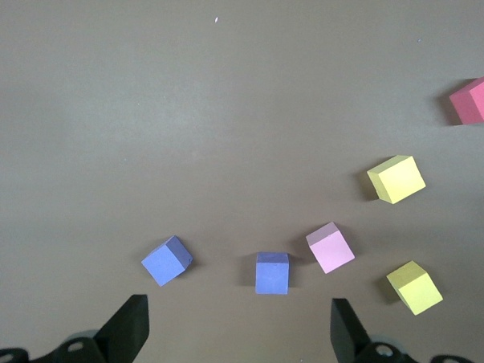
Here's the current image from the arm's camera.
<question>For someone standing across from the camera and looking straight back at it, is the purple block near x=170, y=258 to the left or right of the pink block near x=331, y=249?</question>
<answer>right</answer>
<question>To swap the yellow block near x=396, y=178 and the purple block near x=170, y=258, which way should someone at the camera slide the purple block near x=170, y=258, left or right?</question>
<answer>right</answer>
